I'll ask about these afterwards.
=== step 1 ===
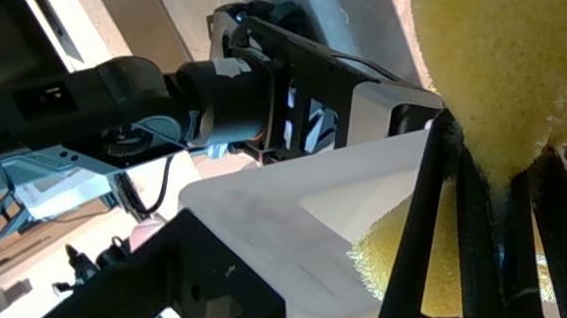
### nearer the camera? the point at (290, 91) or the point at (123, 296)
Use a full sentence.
Of the two, the point at (290, 91) and the point at (123, 296), the one nearest the camera is the point at (123, 296).

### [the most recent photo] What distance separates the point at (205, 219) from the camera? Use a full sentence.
The depth of the point at (205, 219) is 34.3 cm.

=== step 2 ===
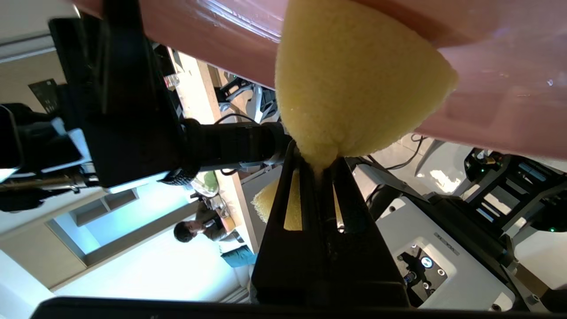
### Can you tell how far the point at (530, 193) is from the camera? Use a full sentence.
The point at (530, 193) sits 86.0 cm from the camera.

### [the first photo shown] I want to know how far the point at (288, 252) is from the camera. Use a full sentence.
The distance between the lens and the point at (288, 252) is 31.7 cm.

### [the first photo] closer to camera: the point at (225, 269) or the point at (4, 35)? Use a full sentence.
Between the point at (4, 35) and the point at (225, 269), the nearer to the camera turns out to be the point at (225, 269).

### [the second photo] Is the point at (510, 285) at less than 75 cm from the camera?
yes

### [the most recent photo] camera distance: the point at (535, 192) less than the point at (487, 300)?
no

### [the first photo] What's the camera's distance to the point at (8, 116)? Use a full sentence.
The point at (8, 116) sits 59.0 cm from the camera.

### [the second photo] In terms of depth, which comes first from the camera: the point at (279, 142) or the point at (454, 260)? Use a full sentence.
Of the two, the point at (279, 142) and the point at (454, 260), the one nearest the camera is the point at (454, 260).

